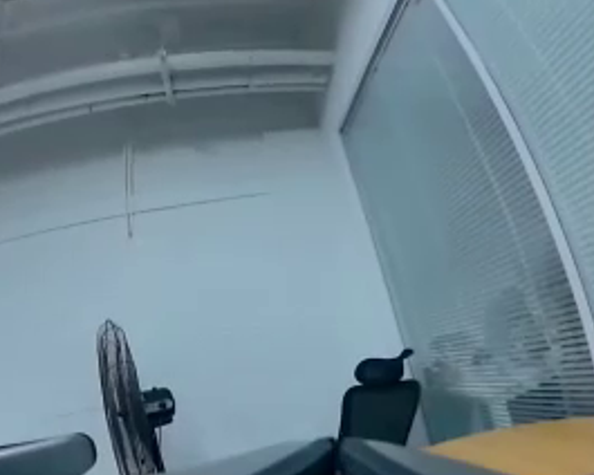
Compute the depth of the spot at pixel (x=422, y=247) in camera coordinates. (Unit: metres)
1.421 metres

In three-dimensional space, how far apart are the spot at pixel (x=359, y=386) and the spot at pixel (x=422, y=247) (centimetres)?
74.2 centimetres

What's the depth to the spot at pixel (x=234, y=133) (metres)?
2.347 metres

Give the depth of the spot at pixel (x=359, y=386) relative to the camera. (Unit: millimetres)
1528 millimetres

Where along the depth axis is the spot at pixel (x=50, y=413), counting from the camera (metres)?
1.551 metres

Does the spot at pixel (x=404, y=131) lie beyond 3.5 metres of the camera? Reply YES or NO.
NO

